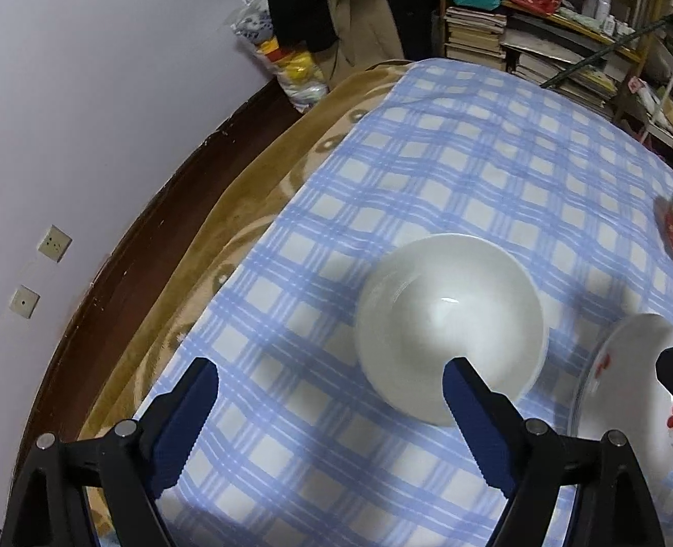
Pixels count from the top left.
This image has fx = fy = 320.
depth reading for point (333,492): 20.9 centimetres
depth reading for point (409,22): 80.5 centimetres
depth reading for point (463,484): 19.8 centimetres
depth reading for point (121,229): 84.9 centimetres
depth reading for point (113,77): 58.2 centimetres
